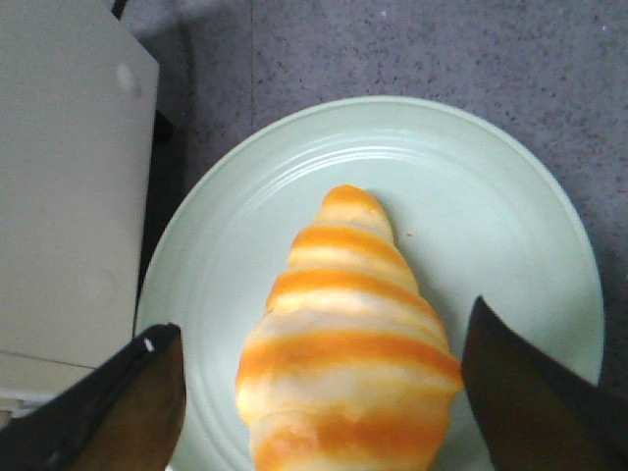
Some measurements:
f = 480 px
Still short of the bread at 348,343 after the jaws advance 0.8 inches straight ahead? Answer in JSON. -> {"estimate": true}
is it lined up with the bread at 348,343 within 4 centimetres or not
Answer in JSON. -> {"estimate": true}
